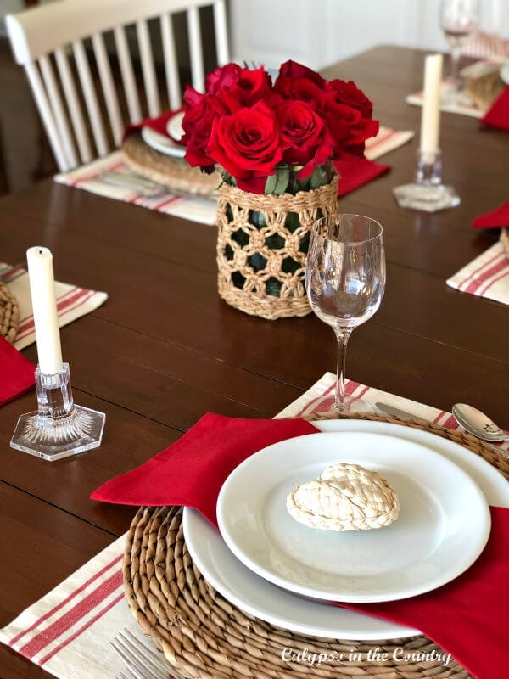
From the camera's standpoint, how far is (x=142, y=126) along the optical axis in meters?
1.55

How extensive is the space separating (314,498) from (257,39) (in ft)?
12.5

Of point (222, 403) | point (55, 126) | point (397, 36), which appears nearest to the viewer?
point (222, 403)

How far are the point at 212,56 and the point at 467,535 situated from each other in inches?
161

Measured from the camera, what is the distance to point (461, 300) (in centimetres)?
116

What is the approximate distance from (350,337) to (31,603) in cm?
53

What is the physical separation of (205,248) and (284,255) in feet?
0.86

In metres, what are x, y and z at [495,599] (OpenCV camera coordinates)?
(0.17, 0.18, 0.63)

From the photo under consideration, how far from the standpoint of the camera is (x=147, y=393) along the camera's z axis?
0.97 metres

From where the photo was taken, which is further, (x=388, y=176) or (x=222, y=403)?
(x=388, y=176)

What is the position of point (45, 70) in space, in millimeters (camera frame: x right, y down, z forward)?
(-401, -517, 1738)

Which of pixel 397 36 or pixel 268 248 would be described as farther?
pixel 397 36

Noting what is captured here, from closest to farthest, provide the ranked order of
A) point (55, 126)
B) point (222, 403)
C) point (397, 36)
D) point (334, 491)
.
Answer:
point (334, 491) < point (222, 403) < point (55, 126) < point (397, 36)

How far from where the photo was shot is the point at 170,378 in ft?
3.26

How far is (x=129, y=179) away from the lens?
4.86ft

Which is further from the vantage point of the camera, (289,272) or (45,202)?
(45,202)

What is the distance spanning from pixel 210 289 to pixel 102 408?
302 mm

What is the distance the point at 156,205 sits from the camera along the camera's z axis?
4.64 ft

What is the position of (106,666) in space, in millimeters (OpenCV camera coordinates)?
(-103, 228, 631)

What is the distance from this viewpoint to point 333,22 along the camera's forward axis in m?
3.91

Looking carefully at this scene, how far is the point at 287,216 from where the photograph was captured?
104cm

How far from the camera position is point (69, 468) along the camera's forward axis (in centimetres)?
85

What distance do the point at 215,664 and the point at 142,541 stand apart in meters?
0.14
